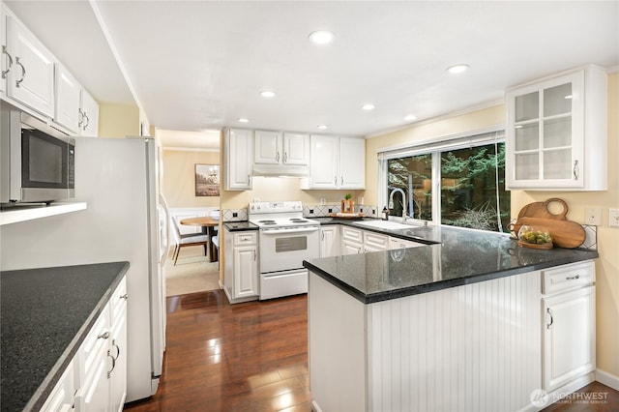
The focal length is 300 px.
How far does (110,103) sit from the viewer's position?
101 inches

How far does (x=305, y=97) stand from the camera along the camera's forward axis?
2703mm

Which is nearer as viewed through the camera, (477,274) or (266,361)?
(477,274)

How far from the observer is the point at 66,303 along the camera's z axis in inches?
50.5

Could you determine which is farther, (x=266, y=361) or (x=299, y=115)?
(x=299, y=115)

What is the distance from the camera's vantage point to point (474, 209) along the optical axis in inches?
127

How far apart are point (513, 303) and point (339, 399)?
1.10 metres

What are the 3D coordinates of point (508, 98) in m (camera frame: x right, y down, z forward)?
(1.59, -0.86, 2.42)

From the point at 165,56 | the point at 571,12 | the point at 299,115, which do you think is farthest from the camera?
the point at 299,115

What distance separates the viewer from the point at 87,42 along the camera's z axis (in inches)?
62.7

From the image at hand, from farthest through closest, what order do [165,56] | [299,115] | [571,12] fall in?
[299,115]
[165,56]
[571,12]

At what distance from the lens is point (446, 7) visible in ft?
4.55

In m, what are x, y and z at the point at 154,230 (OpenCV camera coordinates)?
(-1.02, 0.16, 1.98)

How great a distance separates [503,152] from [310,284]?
93.3 inches

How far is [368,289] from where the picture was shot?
1.33m

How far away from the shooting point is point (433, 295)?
57.0 inches

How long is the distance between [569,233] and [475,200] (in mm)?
1043

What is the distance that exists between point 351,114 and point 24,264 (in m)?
2.94

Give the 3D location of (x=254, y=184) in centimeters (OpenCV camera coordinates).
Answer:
(-79, -32, 438)

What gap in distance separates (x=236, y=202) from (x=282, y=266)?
1.17 meters

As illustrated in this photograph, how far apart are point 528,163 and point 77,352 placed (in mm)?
2944

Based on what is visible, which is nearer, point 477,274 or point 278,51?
point 477,274

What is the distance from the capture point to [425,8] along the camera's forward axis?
4.58 ft
